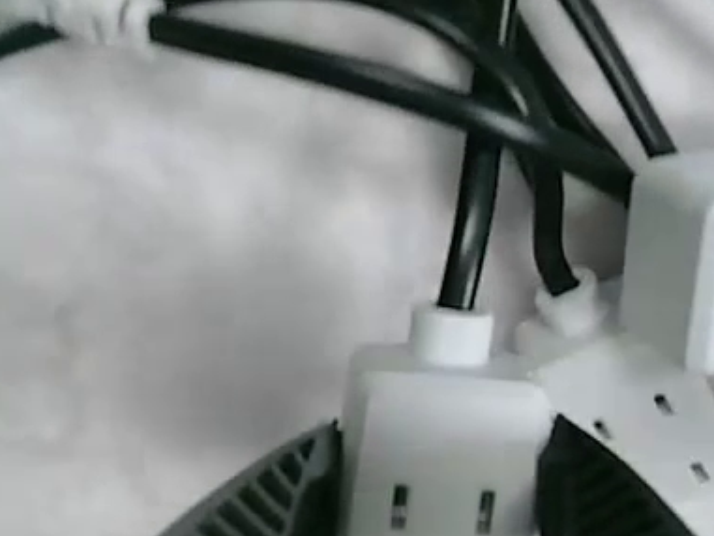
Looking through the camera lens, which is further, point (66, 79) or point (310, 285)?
point (310, 285)

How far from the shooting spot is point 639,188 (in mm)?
117

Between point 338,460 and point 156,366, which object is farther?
point 156,366

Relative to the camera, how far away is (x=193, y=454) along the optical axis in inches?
6.82

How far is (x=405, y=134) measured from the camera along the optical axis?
13.1 centimetres

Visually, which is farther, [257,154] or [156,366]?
[156,366]

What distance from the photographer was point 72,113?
12.9 cm

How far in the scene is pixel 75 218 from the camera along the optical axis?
0.139m

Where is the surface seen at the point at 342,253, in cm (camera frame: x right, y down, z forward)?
(-0.2, -0.2, 14.3)

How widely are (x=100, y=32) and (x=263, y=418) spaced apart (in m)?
0.080

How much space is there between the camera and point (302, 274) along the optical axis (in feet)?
0.477

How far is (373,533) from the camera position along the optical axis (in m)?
0.119

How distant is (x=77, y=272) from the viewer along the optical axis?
146mm

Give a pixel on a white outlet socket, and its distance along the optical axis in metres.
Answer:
(433, 531), 0.120 metres

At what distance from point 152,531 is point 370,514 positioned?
3.37 inches

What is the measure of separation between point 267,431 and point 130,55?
0.256 ft

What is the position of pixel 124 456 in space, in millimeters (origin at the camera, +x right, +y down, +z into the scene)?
(-47, 38, 173)

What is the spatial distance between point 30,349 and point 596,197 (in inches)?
4.07
